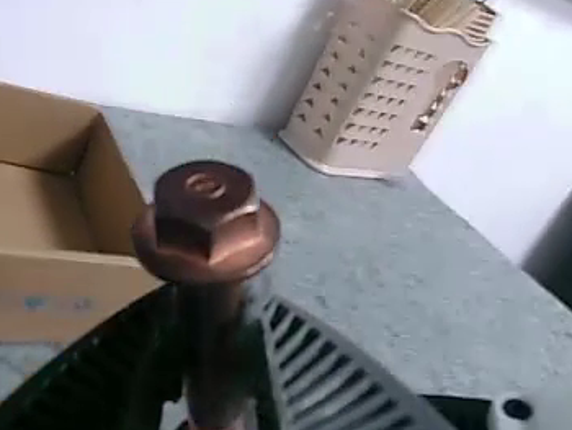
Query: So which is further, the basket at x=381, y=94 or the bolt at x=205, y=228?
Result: The basket is the farther one.
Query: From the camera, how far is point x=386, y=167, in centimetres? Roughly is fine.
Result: The camera is 75cm from point x=386, y=167.
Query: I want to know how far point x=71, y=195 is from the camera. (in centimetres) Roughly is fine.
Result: Depth: 43cm.
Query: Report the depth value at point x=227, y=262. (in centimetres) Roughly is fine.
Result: Maybe 10cm.
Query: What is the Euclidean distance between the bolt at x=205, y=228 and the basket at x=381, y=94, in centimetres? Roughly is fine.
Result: Just about 60cm.
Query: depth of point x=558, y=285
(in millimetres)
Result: Point x=558, y=285 sits about 1445mm away.
